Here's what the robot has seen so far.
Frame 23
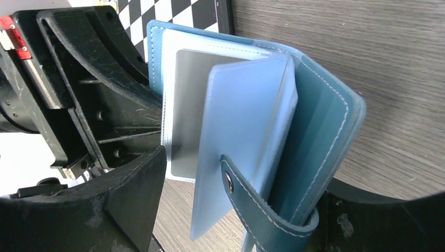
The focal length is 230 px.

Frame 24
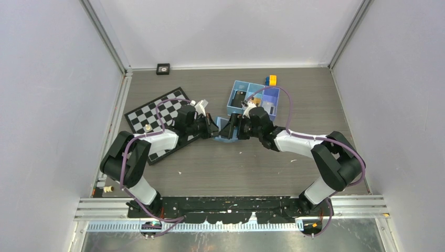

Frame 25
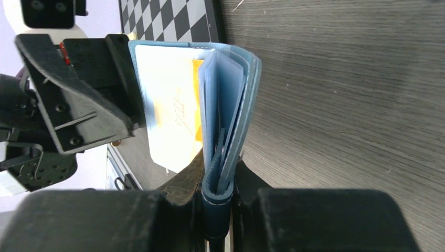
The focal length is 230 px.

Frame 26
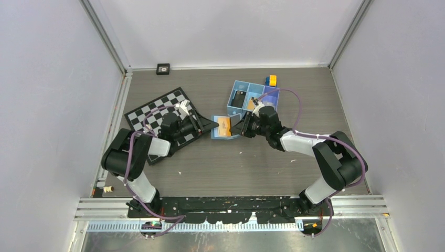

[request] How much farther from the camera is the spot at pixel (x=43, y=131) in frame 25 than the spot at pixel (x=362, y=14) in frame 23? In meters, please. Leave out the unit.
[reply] 0.094
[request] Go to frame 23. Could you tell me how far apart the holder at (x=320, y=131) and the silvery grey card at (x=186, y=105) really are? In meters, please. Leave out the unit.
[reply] 0.074
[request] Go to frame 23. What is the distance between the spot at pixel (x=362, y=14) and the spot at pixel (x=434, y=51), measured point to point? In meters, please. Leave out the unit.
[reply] 0.053
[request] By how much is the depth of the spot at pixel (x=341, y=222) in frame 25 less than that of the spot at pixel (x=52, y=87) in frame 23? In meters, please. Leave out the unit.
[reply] 0.091
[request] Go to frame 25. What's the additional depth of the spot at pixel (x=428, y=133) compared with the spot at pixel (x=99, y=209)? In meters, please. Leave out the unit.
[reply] 0.102
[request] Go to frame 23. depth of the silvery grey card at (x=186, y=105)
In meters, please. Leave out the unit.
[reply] 0.126
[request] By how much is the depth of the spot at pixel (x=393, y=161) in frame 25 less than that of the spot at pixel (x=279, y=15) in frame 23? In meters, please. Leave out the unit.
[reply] 0.059
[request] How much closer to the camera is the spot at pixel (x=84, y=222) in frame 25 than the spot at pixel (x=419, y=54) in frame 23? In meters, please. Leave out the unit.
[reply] 0.113
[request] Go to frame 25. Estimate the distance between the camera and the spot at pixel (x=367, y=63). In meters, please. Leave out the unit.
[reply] 0.157
